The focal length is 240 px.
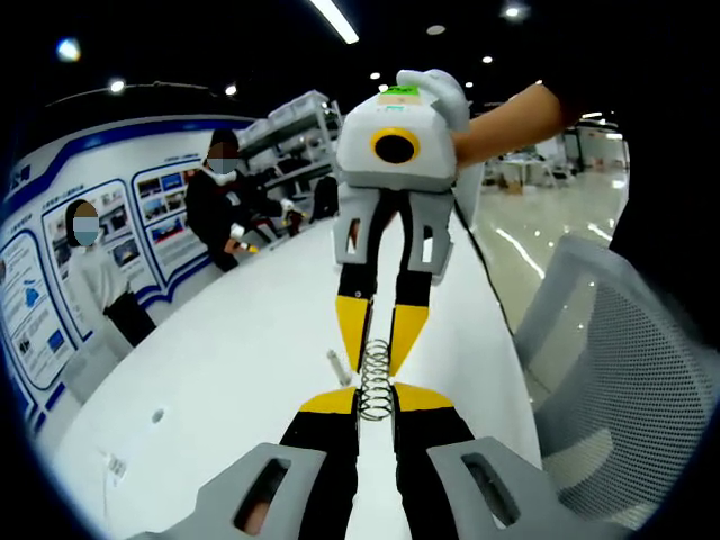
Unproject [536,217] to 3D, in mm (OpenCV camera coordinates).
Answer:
(2411, -826, 2708)

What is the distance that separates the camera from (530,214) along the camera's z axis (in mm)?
2872

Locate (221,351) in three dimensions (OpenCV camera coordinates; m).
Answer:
(-0.331, 0.172, 0.449)

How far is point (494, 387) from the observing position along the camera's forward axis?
0.231 metres

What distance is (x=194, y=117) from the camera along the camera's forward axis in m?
1.769

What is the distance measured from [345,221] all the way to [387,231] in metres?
0.825

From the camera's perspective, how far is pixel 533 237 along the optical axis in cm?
223.2

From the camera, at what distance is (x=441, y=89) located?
10.5cm

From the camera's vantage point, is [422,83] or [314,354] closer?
[422,83]

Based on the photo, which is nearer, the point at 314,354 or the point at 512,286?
the point at 314,354

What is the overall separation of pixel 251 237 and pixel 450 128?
1.515 meters

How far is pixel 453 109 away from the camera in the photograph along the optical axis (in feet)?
0.361

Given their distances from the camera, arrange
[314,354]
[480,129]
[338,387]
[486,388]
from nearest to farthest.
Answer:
[480,129]
[486,388]
[338,387]
[314,354]

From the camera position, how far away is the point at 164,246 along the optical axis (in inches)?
63.70

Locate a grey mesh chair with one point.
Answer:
(631, 372)

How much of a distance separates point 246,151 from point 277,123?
626mm

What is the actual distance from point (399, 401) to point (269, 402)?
29.5 cm

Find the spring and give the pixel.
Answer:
(375, 377)

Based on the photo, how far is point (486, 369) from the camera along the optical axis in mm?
258
